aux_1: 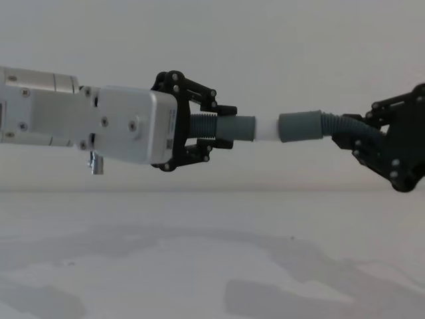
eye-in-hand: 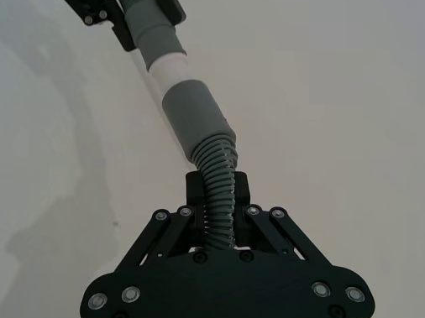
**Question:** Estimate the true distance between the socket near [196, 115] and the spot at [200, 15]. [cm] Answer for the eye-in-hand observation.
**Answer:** 34.4cm

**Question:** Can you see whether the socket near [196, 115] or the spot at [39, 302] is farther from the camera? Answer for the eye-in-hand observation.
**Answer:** the spot at [39, 302]

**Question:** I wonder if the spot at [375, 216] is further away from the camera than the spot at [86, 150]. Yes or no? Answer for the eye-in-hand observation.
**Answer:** yes

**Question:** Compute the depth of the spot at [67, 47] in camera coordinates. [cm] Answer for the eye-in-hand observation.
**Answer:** 35.0cm

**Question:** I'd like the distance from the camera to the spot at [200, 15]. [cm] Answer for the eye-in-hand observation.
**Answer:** 46.5cm

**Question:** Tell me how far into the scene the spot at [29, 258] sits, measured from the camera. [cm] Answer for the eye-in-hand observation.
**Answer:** 23.4cm

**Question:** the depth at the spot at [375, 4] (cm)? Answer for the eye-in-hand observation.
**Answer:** 49.6cm

